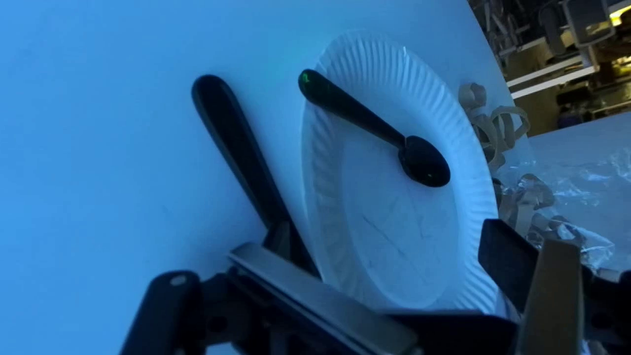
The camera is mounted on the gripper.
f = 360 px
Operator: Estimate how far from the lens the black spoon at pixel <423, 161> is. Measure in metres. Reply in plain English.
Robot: The distance between the lens and the black spoon at pixel <423, 161> is 0.254 metres.
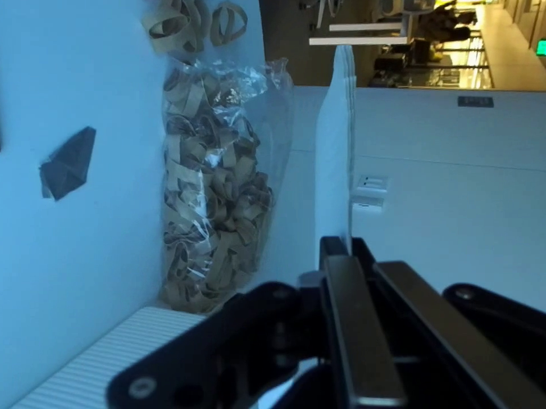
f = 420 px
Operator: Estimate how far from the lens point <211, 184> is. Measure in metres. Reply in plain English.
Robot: The distance between the lens and point <211, 184> is 0.415 metres.
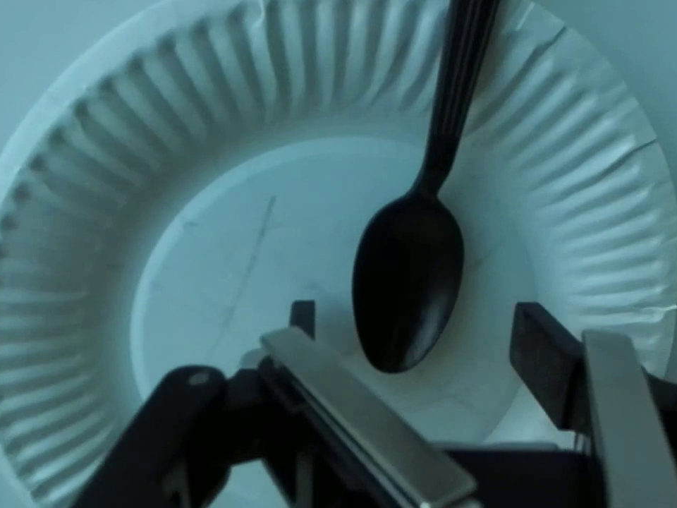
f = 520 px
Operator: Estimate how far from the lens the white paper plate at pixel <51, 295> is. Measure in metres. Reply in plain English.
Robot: The distance between the lens and the white paper plate at pixel <51, 295> is 0.148 metres.
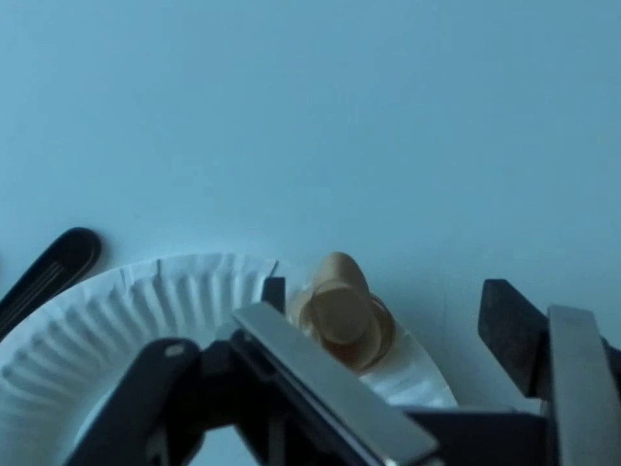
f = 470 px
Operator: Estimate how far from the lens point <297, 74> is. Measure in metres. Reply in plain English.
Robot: The distance between the lens and point <297, 74> is 0.193 metres.
